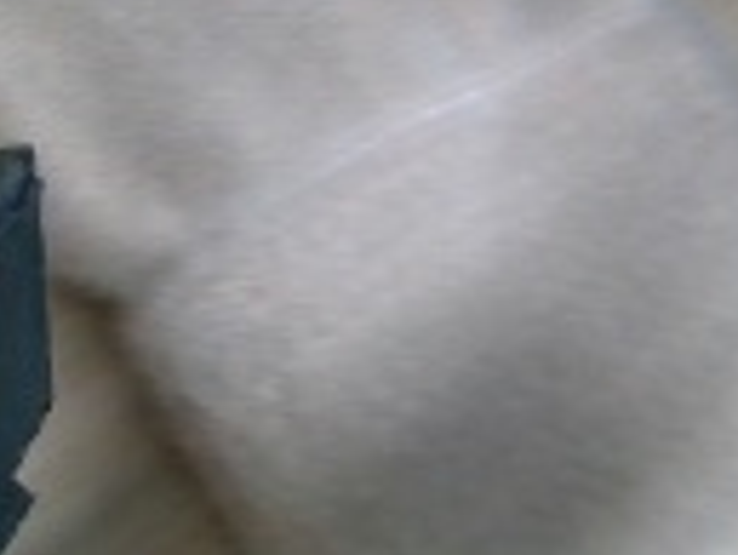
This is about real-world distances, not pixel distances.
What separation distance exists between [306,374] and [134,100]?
31 millimetres

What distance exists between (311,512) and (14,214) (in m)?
0.04

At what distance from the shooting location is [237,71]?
0.12m

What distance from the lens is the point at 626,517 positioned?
122 mm

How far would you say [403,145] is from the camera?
4.88 inches

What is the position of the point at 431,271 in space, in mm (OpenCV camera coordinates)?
(6, -1, 121)

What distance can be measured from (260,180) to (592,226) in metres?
0.04

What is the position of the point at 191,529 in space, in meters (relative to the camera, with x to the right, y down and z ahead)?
(-0.019, 0.027, 0.137)

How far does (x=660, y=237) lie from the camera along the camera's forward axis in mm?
133

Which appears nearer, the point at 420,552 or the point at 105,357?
the point at 420,552

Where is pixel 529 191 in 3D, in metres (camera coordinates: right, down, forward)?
(0.016, -0.009, 0.128)

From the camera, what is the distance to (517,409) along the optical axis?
120mm

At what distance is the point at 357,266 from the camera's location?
118 mm

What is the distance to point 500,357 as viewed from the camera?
0.395 ft

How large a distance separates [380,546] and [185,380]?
23 millimetres

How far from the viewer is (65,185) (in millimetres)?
115

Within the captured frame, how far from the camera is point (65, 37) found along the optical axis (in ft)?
0.38

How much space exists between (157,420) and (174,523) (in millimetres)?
11

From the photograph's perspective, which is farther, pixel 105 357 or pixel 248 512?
pixel 105 357

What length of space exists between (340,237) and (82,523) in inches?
1.66
